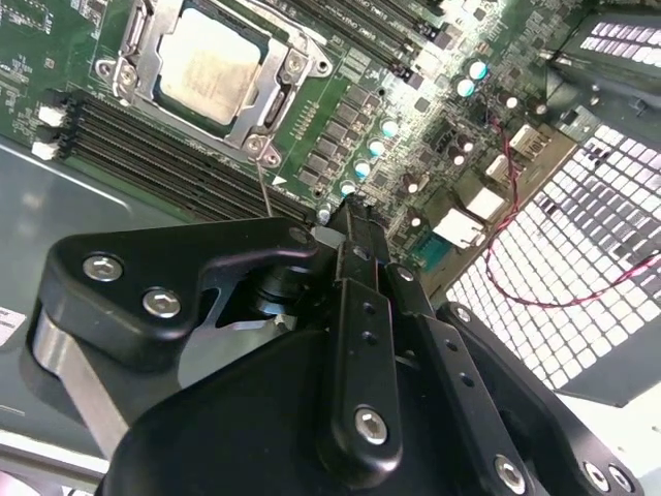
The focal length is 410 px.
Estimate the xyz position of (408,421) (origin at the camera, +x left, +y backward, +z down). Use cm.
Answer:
(-1.5, -7.5, 3.2)

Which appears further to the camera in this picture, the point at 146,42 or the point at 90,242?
the point at 146,42

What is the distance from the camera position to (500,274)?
0.646 ft

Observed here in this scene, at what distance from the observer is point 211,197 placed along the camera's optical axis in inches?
9.38

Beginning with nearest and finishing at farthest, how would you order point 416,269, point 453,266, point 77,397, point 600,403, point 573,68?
1. point 77,397
2. point 600,403
3. point 573,68
4. point 453,266
5. point 416,269

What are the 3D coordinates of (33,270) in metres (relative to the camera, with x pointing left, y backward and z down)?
(0.127, -0.175, 0.010)

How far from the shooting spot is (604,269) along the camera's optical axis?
14.7cm

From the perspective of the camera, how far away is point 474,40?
0.195m

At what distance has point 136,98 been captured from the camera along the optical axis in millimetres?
208

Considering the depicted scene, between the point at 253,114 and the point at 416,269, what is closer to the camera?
the point at 253,114

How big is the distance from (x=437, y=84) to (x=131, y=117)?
160mm

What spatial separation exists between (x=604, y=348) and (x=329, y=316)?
102mm

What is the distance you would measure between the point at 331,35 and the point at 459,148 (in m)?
0.086

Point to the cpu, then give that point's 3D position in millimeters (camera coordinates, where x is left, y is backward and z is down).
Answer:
(212, 63), at (55, -194, -87)

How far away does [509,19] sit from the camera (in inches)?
7.47

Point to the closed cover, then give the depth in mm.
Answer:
(271, 103), 206 mm

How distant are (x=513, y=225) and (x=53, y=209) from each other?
233mm

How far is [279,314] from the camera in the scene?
108 millimetres

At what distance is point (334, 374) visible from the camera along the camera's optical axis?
7.0cm
